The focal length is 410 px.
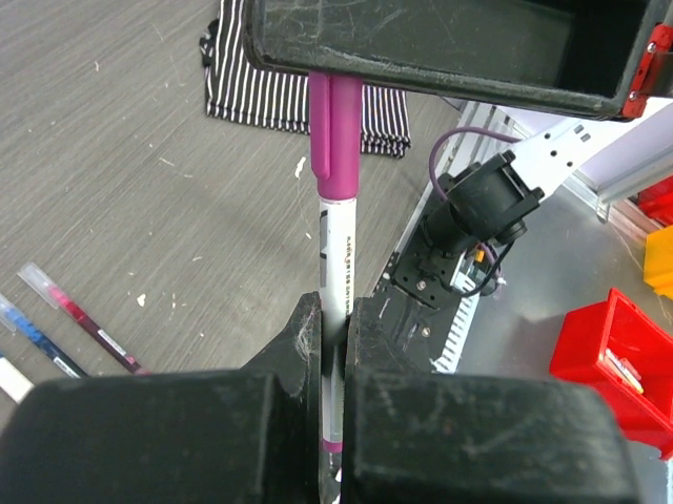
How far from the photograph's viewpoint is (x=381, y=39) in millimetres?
85

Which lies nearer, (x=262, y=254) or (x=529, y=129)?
(x=262, y=254)

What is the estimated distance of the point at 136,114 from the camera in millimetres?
443

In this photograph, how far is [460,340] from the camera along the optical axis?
49.0 cm

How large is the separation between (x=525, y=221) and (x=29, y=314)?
614mm

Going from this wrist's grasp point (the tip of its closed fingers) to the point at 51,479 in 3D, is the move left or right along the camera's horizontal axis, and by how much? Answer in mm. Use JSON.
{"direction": "left", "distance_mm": 19}

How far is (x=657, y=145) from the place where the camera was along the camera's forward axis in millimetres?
619

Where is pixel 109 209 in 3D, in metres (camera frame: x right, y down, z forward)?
(-0.219, -0.043, 0.395)

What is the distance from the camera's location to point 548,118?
654 millimetres

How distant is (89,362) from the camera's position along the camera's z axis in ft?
1.121

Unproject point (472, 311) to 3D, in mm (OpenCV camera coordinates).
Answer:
(170, 72, 514)

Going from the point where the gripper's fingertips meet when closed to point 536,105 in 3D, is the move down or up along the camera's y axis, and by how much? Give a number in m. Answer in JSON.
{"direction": "up", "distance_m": 0.051}

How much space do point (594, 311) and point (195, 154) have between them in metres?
0.522

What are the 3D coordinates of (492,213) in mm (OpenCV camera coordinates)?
(155, -40, 408)

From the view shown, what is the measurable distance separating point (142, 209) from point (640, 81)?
0.409m

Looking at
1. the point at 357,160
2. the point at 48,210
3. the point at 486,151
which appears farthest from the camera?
the point at 486,151

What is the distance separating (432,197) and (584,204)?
1.038 ft

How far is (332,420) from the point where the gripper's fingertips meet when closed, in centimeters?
4.4

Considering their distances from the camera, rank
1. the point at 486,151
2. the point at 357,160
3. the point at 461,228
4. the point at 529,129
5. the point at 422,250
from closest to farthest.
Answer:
the point at 357,160
the point at 461,228
the point at 422,250
the point at 486,151
the point at 529,129

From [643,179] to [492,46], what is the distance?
0.721 metres

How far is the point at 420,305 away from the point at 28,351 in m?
0.381

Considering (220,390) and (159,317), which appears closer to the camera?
(220,390)

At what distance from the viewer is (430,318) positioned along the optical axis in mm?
484

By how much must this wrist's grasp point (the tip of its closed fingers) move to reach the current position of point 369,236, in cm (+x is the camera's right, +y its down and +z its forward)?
(4.2, -3.8, 35.1)

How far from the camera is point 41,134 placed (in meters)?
0.397

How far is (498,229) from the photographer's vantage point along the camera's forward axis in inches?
16.11
